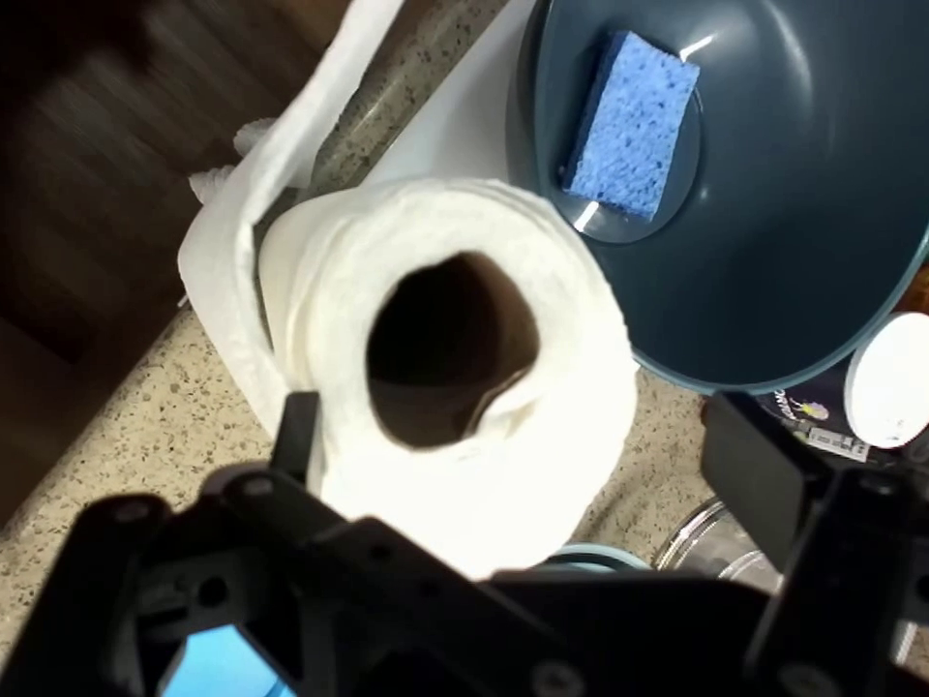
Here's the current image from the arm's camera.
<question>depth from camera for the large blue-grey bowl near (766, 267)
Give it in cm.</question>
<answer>47.3</answer>
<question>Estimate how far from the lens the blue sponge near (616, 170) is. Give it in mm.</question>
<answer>462</answer>
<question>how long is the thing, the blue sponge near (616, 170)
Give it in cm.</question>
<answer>10.2</answer>
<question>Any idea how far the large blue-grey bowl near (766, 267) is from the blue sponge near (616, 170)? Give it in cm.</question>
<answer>12.1</answer>
